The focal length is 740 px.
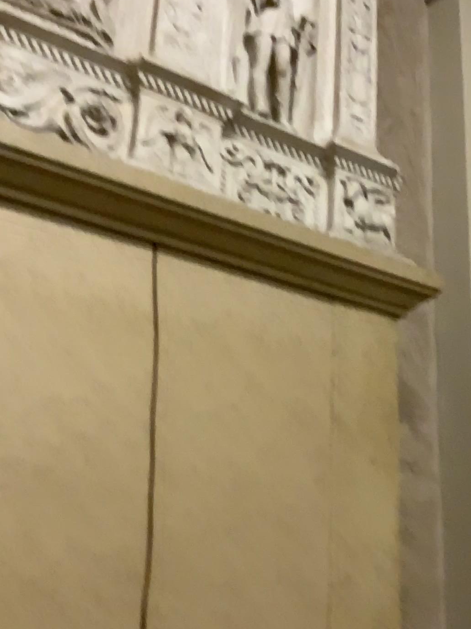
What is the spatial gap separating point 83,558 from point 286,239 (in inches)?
32.8

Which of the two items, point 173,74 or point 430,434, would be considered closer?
point 173,74

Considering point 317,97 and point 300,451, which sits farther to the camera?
point 317,97

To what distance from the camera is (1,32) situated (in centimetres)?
161

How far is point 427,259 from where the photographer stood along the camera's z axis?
2.41 m

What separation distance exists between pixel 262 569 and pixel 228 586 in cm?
9

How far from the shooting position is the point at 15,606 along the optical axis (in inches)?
50.9

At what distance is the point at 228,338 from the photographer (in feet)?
5.51

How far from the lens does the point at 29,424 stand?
1.39 metres

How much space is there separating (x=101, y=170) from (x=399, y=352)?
3.95 ft

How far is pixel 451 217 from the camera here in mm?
2432

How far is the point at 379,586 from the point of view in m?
1.71

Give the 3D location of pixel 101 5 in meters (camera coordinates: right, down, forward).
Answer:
(-0.32, -0.74, 1.81)

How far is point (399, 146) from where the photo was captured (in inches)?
101

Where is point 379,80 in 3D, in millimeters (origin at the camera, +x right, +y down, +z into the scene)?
(497, -806, 2573)

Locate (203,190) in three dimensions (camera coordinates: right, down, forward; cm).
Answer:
(-7, -28, 169)

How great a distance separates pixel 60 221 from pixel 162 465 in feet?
1.79

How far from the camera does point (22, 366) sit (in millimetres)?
1416

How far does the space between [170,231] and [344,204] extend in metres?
0.58

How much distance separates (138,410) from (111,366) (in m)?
0.11

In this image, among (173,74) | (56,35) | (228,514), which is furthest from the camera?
(173,74)

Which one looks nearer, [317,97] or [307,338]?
[307,338]

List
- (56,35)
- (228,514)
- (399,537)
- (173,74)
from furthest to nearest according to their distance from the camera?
1. (399,537)
2. (173,74)
3. (56,35)
4. (228,514)
